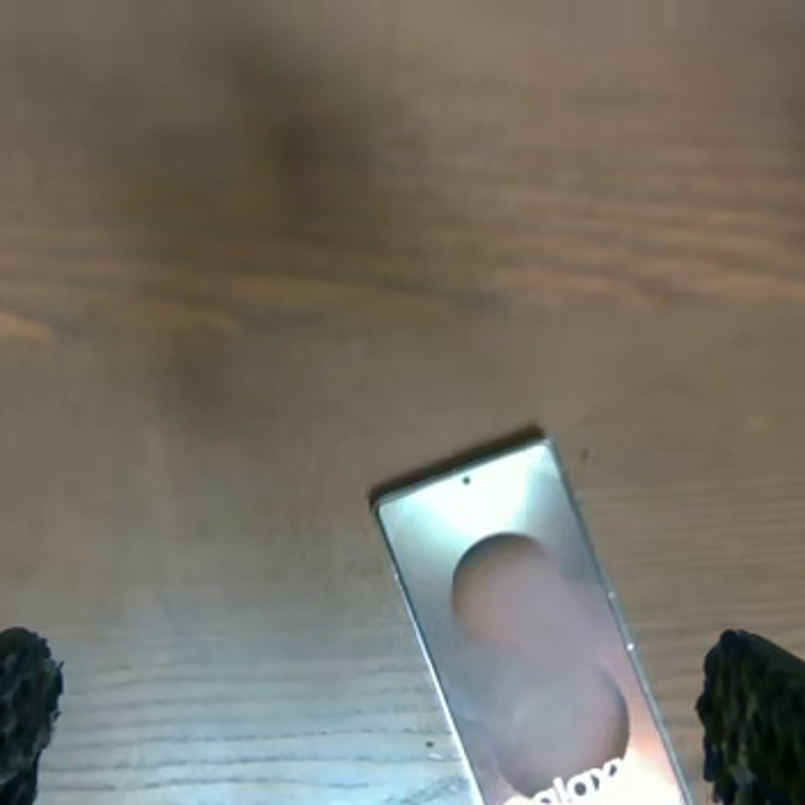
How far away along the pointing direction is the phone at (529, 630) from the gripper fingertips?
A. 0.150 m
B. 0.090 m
A
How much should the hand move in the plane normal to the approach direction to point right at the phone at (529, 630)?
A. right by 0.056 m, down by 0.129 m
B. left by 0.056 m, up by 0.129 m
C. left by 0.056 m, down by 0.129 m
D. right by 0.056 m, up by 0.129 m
A
